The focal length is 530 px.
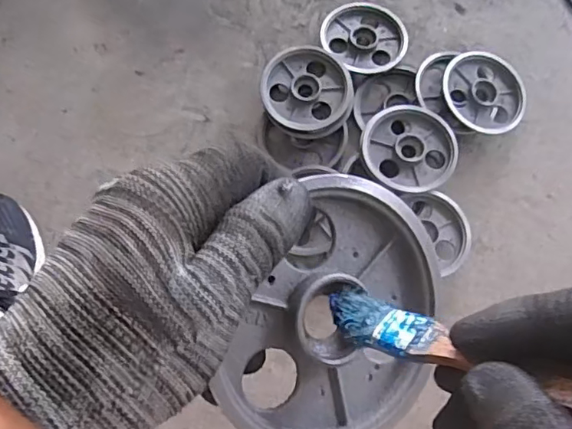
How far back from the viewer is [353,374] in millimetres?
246

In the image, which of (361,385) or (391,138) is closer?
(361,385)

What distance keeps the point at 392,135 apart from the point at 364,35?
185 mm

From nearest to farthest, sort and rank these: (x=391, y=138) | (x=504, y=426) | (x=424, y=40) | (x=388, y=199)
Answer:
(x=504, y=426), (x=388, y=199), (x=391, y=138), (x=424, y=40)

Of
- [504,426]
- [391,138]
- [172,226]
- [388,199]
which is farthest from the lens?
[391,138]

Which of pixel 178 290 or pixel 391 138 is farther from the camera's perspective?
pixel 391 138

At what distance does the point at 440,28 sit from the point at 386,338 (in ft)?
2.454

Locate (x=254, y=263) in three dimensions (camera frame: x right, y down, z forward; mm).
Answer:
(-11, 18, 183)

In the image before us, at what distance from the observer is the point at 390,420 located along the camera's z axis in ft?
0.796

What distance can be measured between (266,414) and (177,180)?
0.109 metres

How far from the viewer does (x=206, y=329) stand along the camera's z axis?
0.168 m

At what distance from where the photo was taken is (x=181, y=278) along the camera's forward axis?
16.7cm

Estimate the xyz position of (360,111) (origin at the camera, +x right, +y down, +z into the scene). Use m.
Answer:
(0.107, -0.141, 0.796)

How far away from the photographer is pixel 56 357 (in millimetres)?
156

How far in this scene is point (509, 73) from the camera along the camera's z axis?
31.72 inches

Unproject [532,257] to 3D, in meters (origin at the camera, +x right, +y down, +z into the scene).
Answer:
(0.337, 0.063, 0.731)

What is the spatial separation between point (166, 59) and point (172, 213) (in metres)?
0.704

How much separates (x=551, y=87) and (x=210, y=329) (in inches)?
31.48

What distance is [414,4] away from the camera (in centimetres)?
86.3

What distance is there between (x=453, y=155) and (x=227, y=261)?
1.986 ft

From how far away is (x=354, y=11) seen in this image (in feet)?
2.795

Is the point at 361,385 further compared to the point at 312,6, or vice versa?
the point at 312,6

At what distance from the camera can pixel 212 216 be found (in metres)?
0.191
